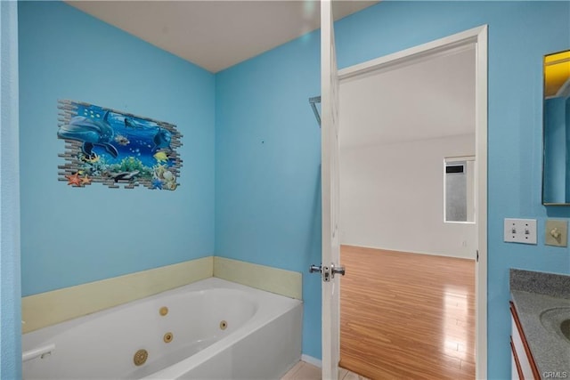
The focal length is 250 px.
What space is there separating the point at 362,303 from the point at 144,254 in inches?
91.5

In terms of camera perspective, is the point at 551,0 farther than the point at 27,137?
No

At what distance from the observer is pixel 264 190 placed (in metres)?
2.13

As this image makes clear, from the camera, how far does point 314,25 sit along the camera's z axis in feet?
5.98

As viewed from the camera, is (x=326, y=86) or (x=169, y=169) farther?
(x=169, y=169)

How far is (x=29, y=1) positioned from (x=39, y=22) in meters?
0.12

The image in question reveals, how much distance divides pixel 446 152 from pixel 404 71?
3371 millimetres

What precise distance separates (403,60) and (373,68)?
0.58 ft

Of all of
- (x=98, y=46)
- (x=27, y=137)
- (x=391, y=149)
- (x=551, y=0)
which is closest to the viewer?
(x=551, y=0)

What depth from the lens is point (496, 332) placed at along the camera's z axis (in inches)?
47.9

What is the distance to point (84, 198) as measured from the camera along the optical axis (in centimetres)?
167

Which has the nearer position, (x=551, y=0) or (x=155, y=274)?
(x=551, y=0)

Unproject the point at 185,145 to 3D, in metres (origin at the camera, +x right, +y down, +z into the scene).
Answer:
(-0.90, -0.40, 2.25)

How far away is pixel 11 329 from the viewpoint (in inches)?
18.7

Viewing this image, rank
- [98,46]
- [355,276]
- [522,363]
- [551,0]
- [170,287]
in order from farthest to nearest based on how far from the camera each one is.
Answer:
[355,276] > [170,287] > [98,46] > [551,0] > [522,363]

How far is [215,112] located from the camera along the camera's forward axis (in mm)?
2496

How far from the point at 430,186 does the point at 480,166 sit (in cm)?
446

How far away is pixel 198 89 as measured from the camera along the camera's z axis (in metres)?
2.36

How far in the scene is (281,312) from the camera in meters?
1.71

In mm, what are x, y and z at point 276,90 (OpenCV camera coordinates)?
(-70, -829, 2072)

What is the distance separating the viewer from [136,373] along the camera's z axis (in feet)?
5.45

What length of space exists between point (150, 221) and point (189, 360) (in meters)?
1.18

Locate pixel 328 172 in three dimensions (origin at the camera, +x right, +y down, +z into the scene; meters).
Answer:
(0.18, -0.07, 1.02)
